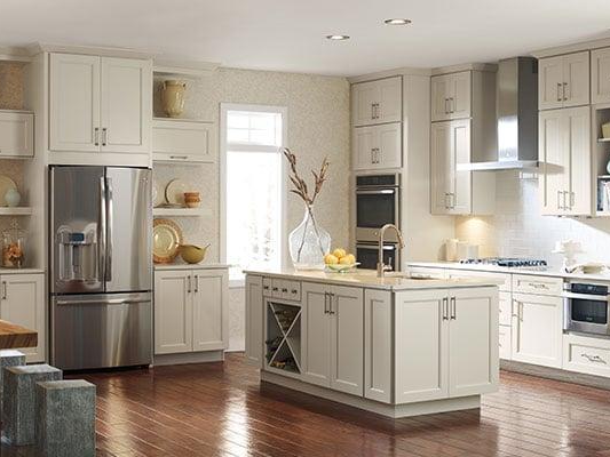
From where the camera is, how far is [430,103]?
9828mm

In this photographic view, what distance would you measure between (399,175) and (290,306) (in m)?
2.51

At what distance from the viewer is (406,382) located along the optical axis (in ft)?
21.3

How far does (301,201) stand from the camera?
33.4 ft

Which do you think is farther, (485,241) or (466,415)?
(485,241)

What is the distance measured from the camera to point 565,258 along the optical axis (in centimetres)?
842

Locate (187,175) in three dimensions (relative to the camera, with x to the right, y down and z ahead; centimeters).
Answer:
(-109, -49, 955)

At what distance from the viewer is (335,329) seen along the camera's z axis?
6982mm

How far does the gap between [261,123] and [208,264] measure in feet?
5.40

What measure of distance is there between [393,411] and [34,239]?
3586mm

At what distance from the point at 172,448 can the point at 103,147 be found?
3.47 meters

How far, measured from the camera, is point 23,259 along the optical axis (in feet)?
28.5

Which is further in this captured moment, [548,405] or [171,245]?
[171,245]

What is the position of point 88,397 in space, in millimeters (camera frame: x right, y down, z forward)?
(-1146, 894, 5462)

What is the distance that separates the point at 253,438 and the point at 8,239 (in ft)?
11.9

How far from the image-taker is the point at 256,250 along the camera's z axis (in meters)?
10.0

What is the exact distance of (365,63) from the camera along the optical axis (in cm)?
943

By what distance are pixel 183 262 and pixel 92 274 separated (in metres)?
1.19

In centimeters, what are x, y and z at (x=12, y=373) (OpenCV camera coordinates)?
(-169, 84, 595)

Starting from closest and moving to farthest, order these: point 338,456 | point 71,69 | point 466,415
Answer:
point 338,456 → point 466,415 → point 71,69

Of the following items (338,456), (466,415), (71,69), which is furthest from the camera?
(71,69)

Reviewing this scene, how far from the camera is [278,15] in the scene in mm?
7167

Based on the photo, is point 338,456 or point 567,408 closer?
point 338,456
